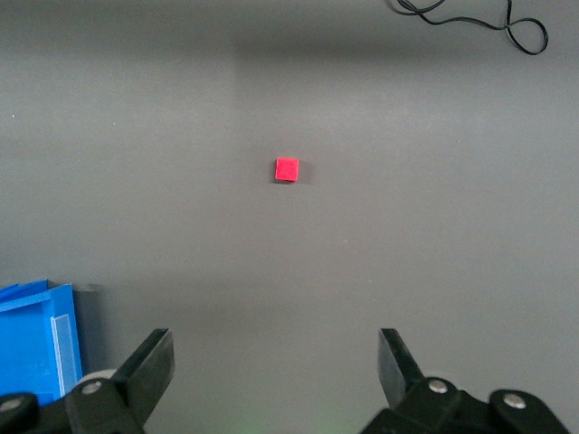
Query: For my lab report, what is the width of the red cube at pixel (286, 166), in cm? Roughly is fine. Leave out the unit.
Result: 4
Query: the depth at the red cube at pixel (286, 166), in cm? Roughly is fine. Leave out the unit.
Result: 59
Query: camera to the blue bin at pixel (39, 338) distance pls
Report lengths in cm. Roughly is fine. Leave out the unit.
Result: 64
